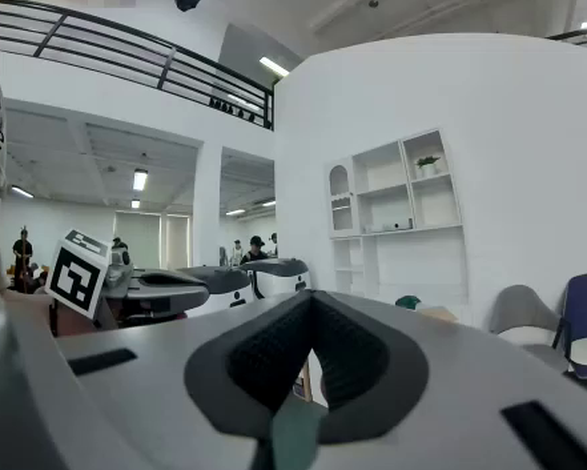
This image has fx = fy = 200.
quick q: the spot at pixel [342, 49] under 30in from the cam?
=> no
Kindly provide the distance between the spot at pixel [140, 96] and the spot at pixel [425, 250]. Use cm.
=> 298.3
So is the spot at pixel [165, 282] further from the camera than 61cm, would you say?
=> no
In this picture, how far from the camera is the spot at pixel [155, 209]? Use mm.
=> 5521
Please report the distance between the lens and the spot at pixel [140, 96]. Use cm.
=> 148.9
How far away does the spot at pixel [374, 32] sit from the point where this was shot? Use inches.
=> 121.7
